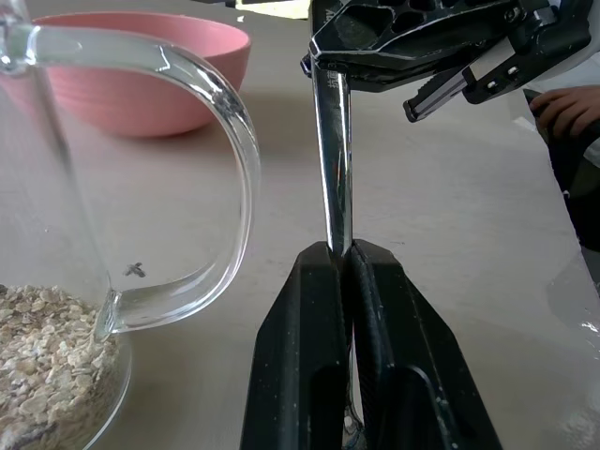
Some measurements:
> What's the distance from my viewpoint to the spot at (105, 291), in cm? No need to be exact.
13
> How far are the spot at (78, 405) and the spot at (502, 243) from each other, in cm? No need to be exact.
19
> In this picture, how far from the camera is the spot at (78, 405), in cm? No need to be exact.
10
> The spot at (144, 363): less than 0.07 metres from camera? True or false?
false
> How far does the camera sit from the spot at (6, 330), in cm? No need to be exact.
11
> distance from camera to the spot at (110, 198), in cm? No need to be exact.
18
